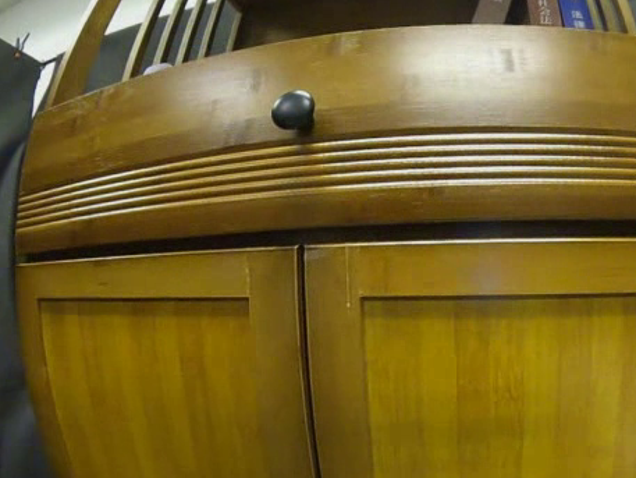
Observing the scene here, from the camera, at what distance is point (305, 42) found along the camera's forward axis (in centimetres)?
26.7

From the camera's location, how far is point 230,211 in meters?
0.254

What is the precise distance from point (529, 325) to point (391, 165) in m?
0.120

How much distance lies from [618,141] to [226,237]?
0.766 feet

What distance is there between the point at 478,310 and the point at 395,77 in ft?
0.517

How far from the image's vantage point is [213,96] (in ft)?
0.903

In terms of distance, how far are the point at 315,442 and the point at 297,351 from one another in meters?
0.064

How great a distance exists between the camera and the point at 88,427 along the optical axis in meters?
0.290

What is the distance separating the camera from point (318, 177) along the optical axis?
0.792ft

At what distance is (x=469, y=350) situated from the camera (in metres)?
0.214

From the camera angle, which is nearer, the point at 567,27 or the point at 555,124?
the point at 555,124

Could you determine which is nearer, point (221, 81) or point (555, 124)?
point (555, 124)

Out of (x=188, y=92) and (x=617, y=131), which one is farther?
(x=188, y=92)

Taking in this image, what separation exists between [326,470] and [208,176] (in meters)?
0.209

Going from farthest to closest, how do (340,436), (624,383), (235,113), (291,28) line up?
(291,28) > (235,113) > (340,436) > (624,383)

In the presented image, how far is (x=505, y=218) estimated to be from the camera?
0.211 metres

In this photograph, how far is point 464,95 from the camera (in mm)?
229

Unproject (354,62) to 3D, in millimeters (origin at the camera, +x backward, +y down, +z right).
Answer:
(-253, -123, 16)

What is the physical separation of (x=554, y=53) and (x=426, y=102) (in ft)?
0.292

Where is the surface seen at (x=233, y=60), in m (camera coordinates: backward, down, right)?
(-0.279, -0.137, -0.065)

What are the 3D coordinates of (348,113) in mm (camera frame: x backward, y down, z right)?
(-245, -81, 14)

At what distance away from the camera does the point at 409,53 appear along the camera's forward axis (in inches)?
9.64

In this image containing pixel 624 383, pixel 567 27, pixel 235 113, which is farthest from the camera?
pixel 567 27
